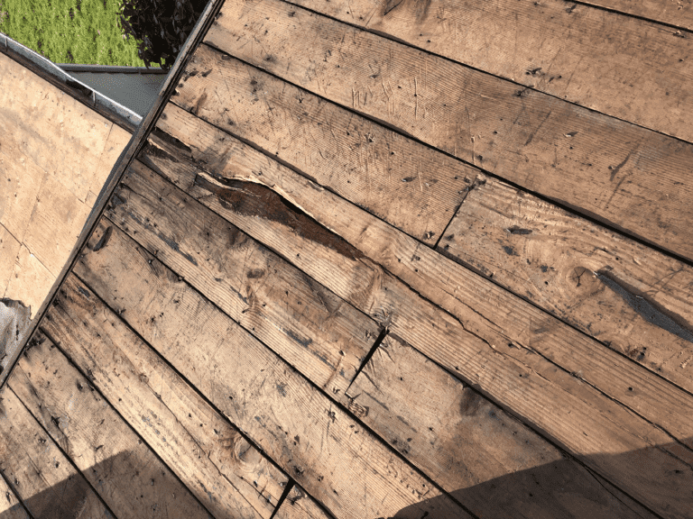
Q1. How far is the surface at 563,360 away from the weathered wood plank located at 328,144? Give it in m. Just the number.
A1. 0.700

Q2. Which of the two, the surface at 191,104 or the surface at 428,181, is further from the camera?
A2. surface at 191,104

Q3. How far from the camera would you say the weathered wood plank located at 328,144 is? Give it in m. Just the number.
A3. 1.264

Q4. Give me the depth of the surface at 451,141. Give it in m. Just the number.
A4. 1.164

